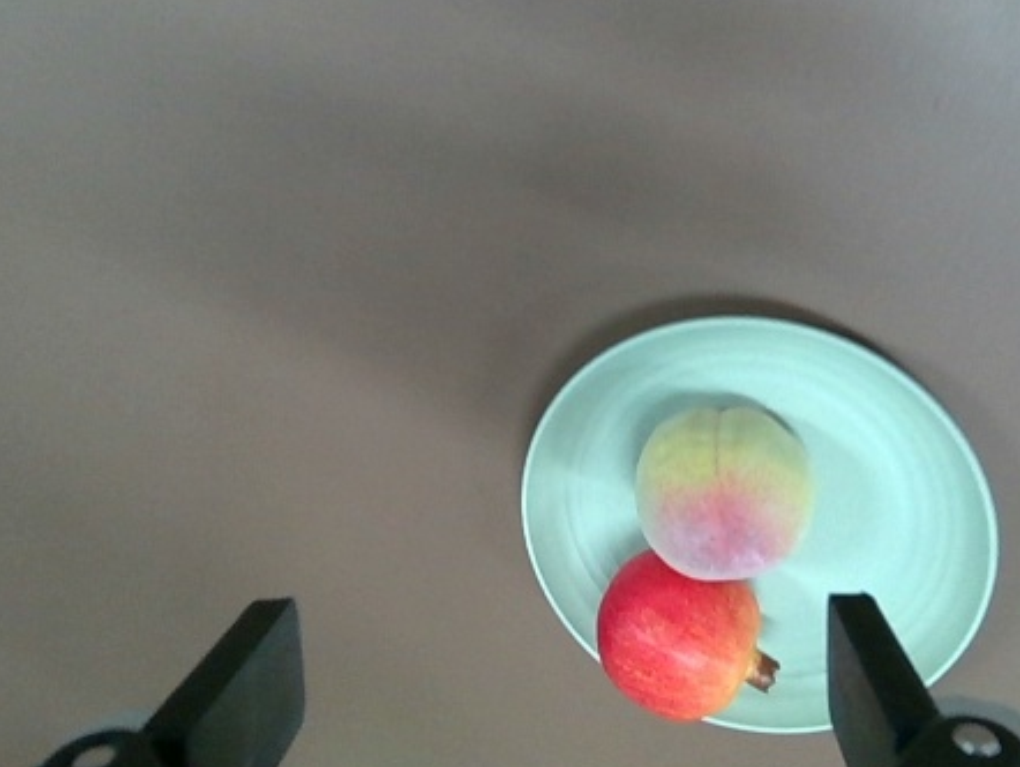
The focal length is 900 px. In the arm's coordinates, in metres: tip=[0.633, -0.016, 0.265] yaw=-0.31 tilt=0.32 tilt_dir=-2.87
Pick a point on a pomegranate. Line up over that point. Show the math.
Pomegranate: at (677, 634)
Spot straight below the gripper: (749, 254)
Gap right in the image ≈ -0.020 m
Gap up in the image ≈ -0.163 m
Image right, in the arm's axes = (cos(yaw), sin(yaw)) = (cos(-0.31), sin(-0.31)) = (0.952, -0.305)
Image up, in the arm's axes = (-sin(yaw), cos(yaw)) = (0.305, 0.952)
Move = gap right × image right + gap up × image up = -0.020 × (0.952, -0.305) + (-0.163) × (0.305, 0.952) = (-0.069, -0.149) m
New position = tip + move = (0.633, -0.016) + (-0.069, -0.149) = (0.564, -0.165) m
Length of the move = √((-0.069)² + (-0.149)²) = 0.164 m
Lined up to begin with (within 0.02 m)? 0.164 ≥ 0.02, so no
